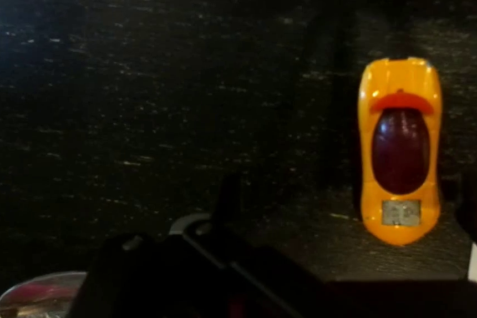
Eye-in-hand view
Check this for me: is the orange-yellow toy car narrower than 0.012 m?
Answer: No.
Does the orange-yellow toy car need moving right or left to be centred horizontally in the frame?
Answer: Left.
